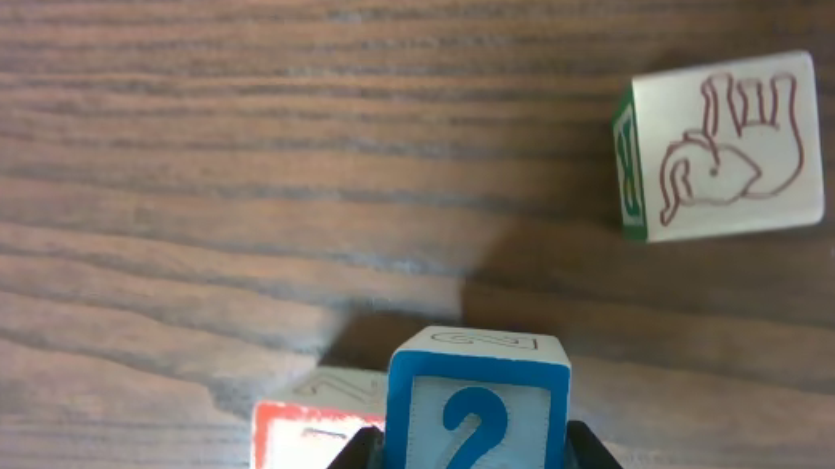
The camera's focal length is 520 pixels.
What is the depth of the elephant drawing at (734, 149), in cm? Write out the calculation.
Real size ≈ 2.3 cm
Endpoints: (667, 149), (803, 149)
Size in the image = 803 - 667 = 136 px
Distance = focal length * real size / size in the image = 520 * 2.3 / 136 = 8.8 cm
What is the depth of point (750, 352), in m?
0.121
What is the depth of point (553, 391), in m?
0.079
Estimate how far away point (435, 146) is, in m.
0.129
